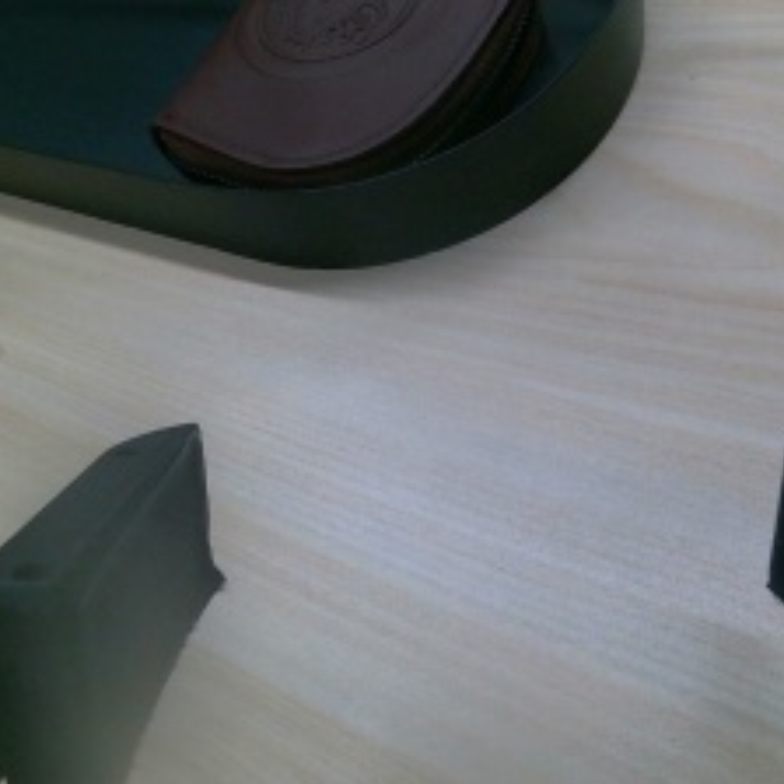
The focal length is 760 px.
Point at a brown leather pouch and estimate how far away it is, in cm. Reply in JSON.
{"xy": [358, 82], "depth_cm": 18.6}
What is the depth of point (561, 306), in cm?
17.9
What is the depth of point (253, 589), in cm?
16.7
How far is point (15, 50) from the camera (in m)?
0.295
